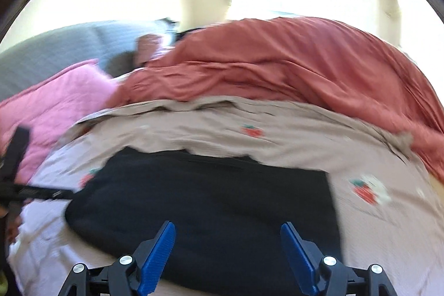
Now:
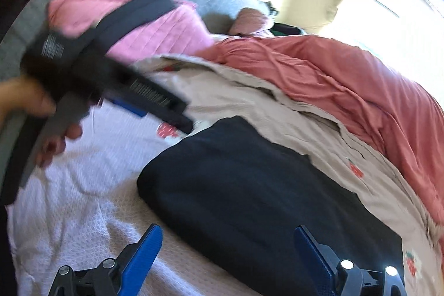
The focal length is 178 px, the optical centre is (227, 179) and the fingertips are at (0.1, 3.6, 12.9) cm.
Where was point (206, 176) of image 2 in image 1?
[97, 201]
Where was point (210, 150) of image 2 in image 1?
[99, 183]
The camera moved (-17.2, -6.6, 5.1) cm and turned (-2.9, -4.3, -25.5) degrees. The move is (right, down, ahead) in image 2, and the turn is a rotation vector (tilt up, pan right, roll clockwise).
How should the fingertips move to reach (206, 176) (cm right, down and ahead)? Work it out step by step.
Same point in image 1: (97, 201)
Lens distortion: too large to triangulate
Depth ≈ 20.1 cm
Right of the camera = (x − centre x) × depth ÷ focal length = (206 − 227) × 20.1 ÷ 178 = -2.4 cm
Down from the camera = (y − centre y) × depth ÷ focal length = (176 − 179) × 20.1 ÷ 178 = -0.3 cm
Offset = (right, down, depth) − fingertips = (-2.4, -0.3, 20.1) − (0.1, 3.6, 12.9) = (-2.5, -3.9, 7.2) cm
If I closed now, would that point be between the fingertips? no
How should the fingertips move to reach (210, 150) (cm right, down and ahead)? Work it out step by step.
Same point in image 1: (99, 183)
Lens distortion: too large to triangulate
Depth ≈ 22.7 cm
Right of the camera = (x − centre x) × depth ÷ focal length = (210 − 227) × 22.7 ÷ 178 = -2.2 cm
Down from the camera = (y − centre y) × depth ÷ focal length = (150 − 179) × 22.7 ÷ 178 = -3.7 cm
Offset = (right, down, depth) − fingertips = (-2.2, -3.7, 22.7) − (0.1, 3.6, 12.9) = (-2.3, -7.3, 9.8) cm
If I closed now, would that point be between the fingertips? no
